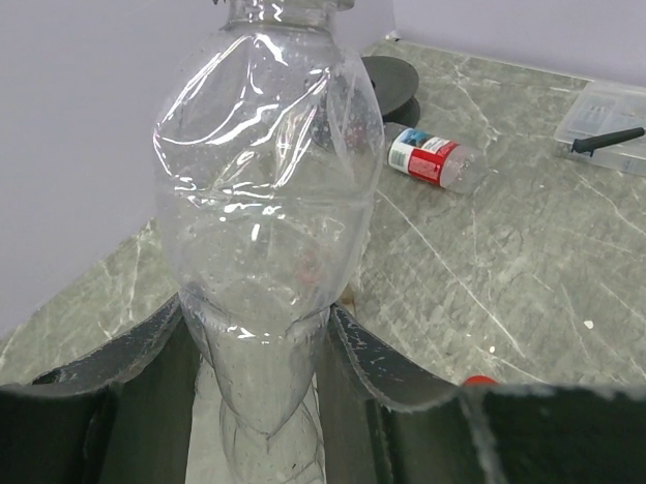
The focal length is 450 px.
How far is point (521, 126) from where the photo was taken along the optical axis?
2.441 feet

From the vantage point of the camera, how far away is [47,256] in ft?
2.206

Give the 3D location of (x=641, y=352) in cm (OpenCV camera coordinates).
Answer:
(32.6, 11.4, 48.8)

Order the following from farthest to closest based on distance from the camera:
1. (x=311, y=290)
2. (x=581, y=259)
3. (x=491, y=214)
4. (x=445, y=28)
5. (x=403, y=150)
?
(x=445, y=28), (x=403, y=150), (x=491, y=214), (x=581, y=259), (x=311, y=290)

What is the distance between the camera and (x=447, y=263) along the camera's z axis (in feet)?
1.975

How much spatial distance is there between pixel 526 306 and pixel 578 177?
23.1 centimetres

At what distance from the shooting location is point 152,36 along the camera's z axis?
655 millimetres

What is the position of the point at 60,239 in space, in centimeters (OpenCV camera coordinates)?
(-42.1, -0.4, 67.6)

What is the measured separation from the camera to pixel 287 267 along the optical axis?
0.090 meters

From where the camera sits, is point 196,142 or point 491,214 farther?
point 491,214

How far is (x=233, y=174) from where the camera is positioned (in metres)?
0.085

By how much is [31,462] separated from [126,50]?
0.714m

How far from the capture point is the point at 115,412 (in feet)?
0.202

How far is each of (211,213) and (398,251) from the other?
55.5cm

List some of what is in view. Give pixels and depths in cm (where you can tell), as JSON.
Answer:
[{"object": "crushed clear bottle", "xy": [257, 201]}, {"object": "red-labelled bottle", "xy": [433, 159], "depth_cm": 65.8}]

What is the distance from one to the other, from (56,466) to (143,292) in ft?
2.196

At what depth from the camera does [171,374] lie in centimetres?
9.4

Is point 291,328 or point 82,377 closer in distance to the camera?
point 82,377
